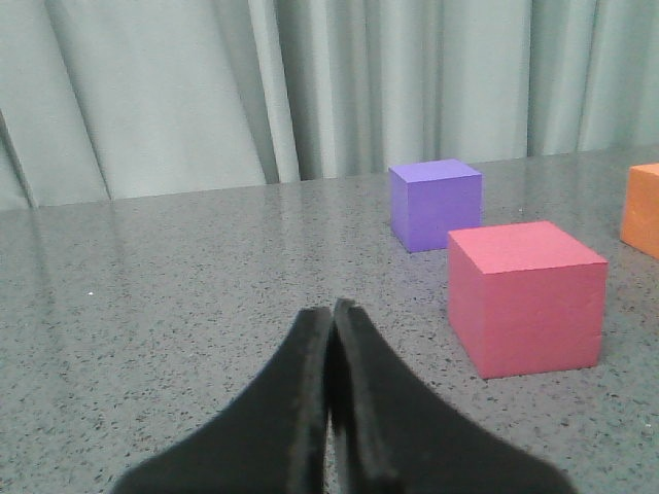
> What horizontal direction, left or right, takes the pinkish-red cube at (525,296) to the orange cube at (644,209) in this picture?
Right
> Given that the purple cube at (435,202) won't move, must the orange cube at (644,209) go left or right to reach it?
Left
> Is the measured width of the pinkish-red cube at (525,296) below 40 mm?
No
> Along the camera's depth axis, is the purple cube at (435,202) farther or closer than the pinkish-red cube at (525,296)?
Farther
